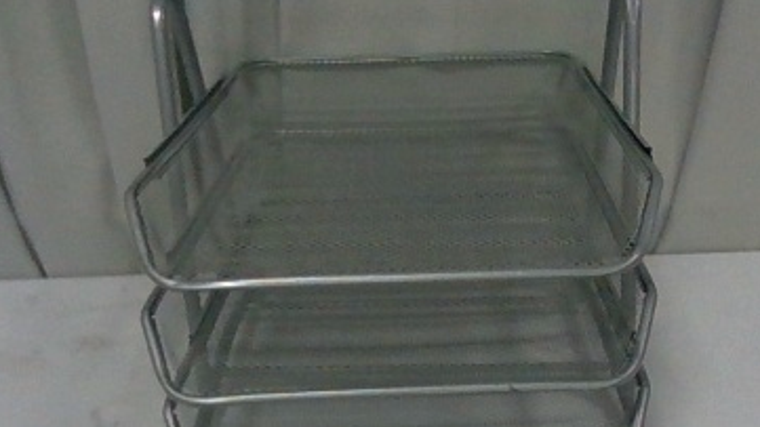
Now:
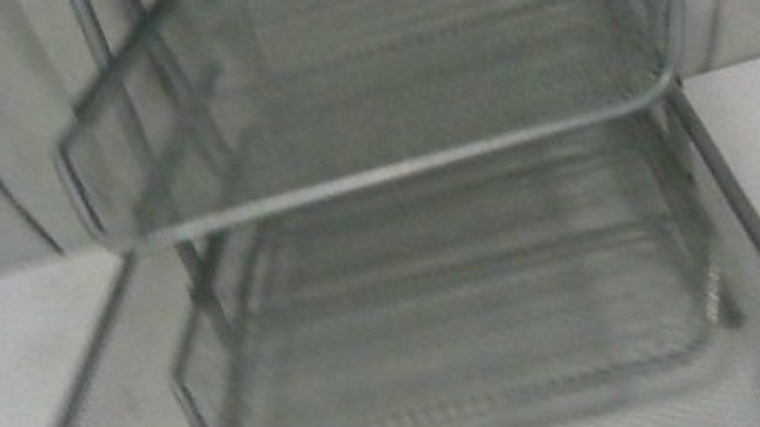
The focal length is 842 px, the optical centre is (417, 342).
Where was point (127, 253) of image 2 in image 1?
[160, 289]
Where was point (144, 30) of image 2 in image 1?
[203, 108]
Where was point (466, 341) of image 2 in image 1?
out of view
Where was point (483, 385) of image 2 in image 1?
out of view
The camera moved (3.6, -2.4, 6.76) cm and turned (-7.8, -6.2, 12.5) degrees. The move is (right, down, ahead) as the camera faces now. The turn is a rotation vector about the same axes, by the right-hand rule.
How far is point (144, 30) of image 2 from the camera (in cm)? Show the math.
Same point in image 1: (203, 108)
Lens distortion: small
With the camera's turn undone = (203, 108) rotated by (7.8, 6.2, -12.5) degrees = (231, 32)
Shift in x = 231 - 144 = 87 px
Pixels from centre = 231 - 417 = -186 px
Depth = (focal length * move right - pixels from centre * move ahead) / shift = (842 * 3.6 - (-186) * 6.76) / 87 = (3031.2 - (-1257.36)) / 87 = 4288.56 / 87 = 49.3 cm
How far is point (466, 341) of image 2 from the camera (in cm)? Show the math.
Same point in image 1: out of view, so can't triangulate
Depth by eye ≈ 49.8 cm
